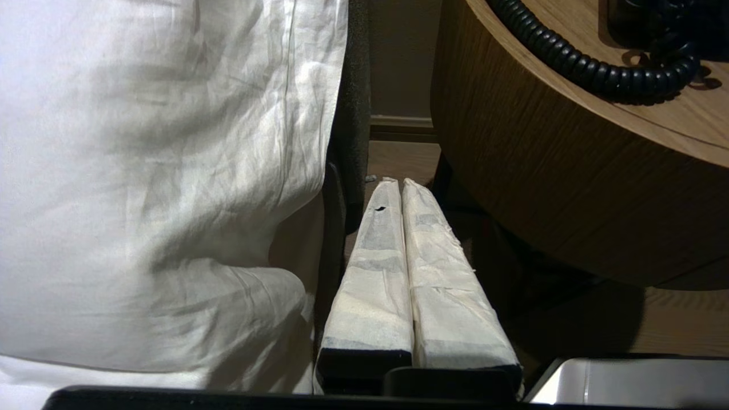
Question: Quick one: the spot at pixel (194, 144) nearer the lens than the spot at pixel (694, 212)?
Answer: Yes

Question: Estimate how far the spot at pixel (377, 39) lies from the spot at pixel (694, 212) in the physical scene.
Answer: Straight line: 24.0 in.

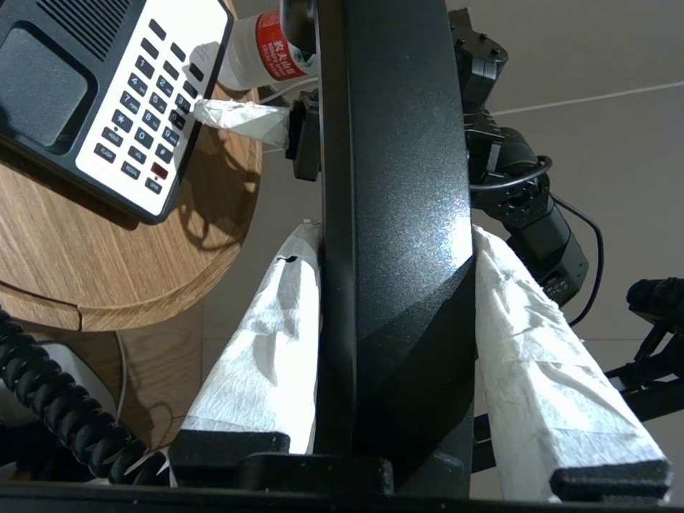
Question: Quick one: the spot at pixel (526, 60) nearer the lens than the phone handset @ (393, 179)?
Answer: No

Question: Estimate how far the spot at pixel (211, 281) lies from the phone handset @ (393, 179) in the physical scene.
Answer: Straight line: 15.2 in.

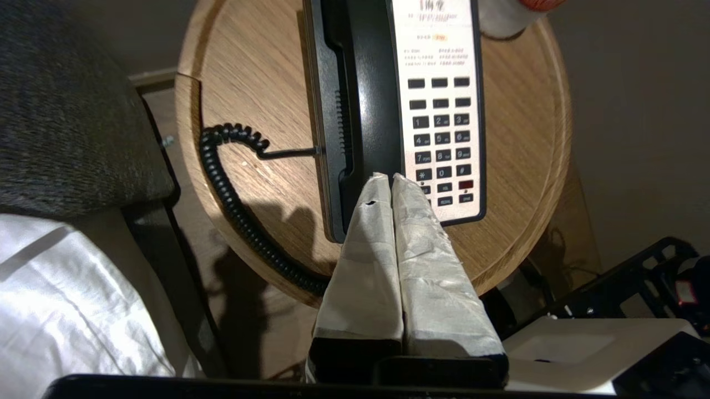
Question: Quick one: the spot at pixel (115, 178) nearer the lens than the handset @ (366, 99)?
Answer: No

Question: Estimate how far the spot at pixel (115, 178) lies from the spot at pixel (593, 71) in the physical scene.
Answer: Straight line: 45.6 in.

